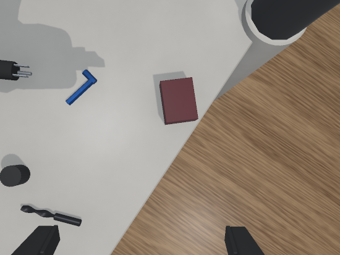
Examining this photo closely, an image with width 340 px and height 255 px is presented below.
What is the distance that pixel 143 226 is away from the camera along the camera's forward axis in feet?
3.328

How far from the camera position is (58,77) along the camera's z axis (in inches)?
15.41

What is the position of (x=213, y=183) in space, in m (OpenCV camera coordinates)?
(0.156, 0.201, 1.046)

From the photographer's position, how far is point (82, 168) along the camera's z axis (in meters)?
0.384

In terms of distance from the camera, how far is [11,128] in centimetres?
38.1

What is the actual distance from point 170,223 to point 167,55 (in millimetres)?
756

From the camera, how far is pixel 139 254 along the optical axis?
1006 millimetres

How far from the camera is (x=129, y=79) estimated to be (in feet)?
1.309

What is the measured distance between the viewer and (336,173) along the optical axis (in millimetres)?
1085

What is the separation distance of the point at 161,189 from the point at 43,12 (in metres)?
0.748

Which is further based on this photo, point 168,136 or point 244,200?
point 244,200

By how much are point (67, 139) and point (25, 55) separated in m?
0.125

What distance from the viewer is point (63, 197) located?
1.245 feet

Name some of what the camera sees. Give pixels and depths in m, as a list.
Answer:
- hex key (83,87): 0.385 m
- cap (14,175): 0.350 m
- plug (0,69): 0.361 m
- block (178,100): 0.374 m

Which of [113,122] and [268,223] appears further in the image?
[268,223]

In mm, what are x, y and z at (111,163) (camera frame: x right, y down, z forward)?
(-78, 48, 388)

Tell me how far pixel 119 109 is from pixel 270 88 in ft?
2.730
